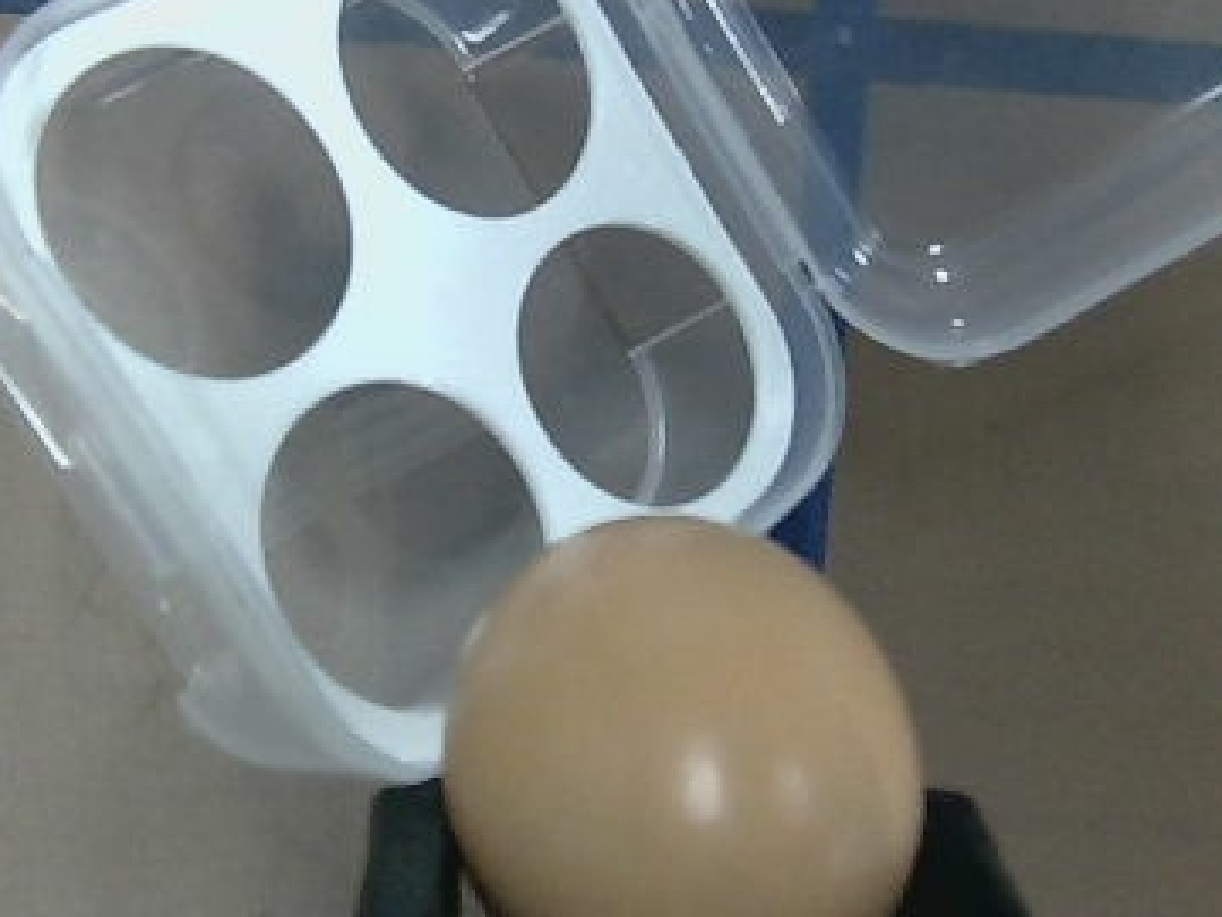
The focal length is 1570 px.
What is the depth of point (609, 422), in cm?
26.1
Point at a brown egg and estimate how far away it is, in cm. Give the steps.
Position in the image: (680, 769)
Endpoints: (476, 635), (894, 908)
Size in pixels = sqrt((894 - 476)^2 + (908 - 635)^2) = 499 px
Actual size ≈ 4.4 cm
Depth = focal length * actual size / size in pixels = 1570 * 4.4 / 499 = 13.8 cm
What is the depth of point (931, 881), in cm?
13.3
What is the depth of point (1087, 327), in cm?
26.7
